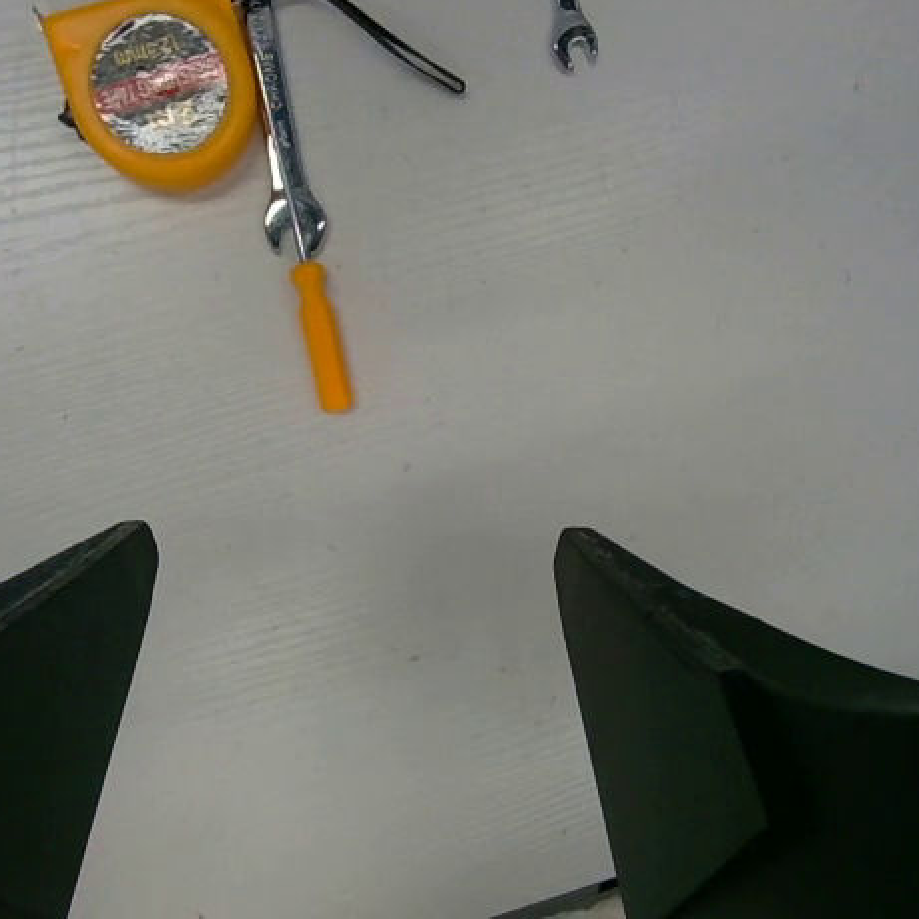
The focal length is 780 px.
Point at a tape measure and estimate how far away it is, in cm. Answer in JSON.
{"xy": [158, 86], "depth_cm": 22.9}
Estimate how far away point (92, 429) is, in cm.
26.1
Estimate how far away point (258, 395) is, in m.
0.268
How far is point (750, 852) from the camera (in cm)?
7.3
